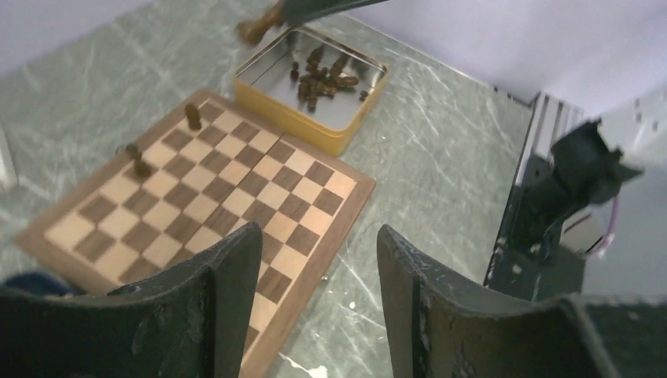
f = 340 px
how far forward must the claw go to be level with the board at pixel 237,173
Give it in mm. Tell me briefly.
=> Approx. 202 millimetres.
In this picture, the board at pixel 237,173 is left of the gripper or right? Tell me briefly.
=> From what I can see, left.
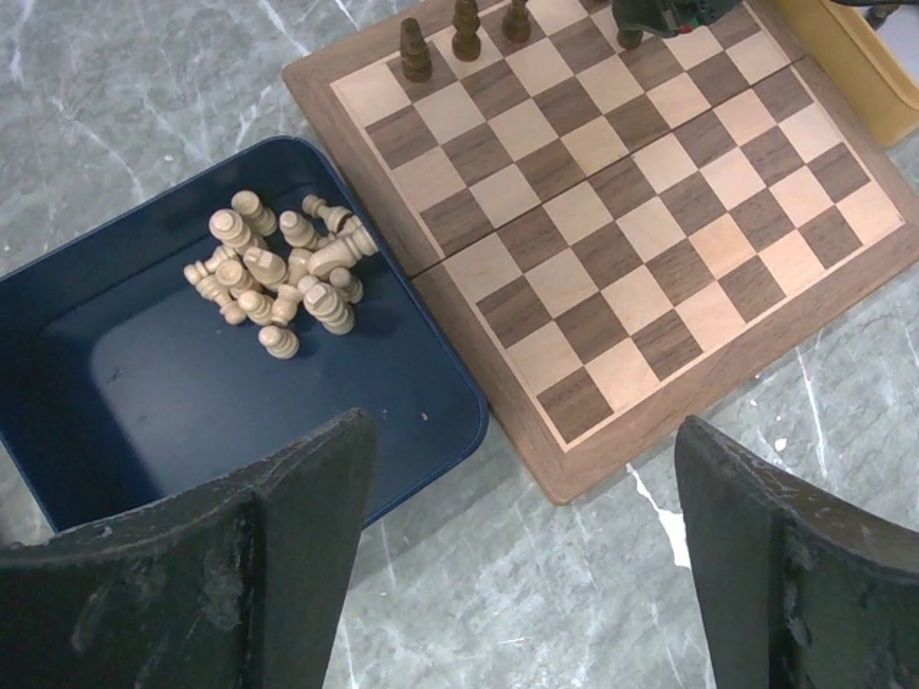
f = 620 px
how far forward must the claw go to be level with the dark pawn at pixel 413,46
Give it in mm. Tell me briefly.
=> Approx. 252 millimetres.
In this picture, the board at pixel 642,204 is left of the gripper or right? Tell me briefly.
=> From what I can see, right.
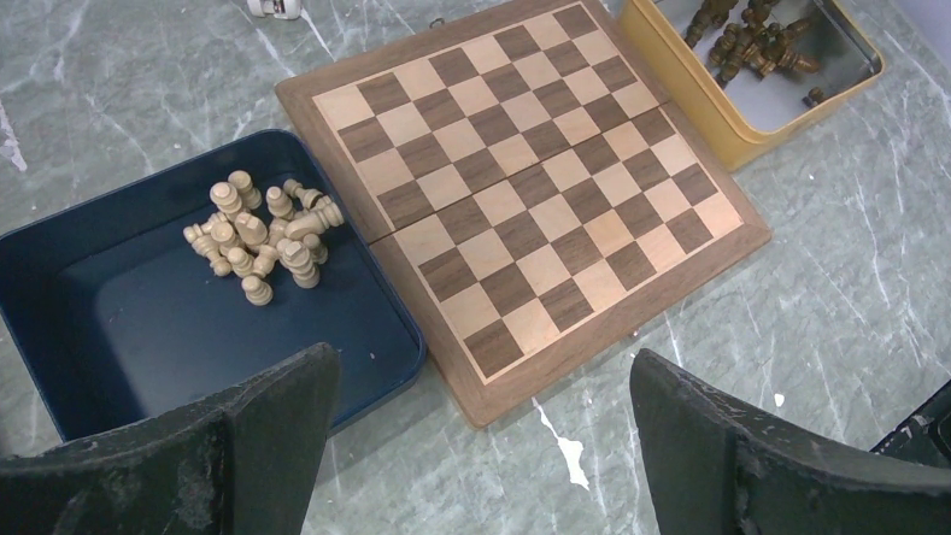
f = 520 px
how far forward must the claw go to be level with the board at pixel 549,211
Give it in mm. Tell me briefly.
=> Approx. 212 millimetres.
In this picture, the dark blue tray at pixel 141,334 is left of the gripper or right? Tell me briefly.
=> From what I can see, left.
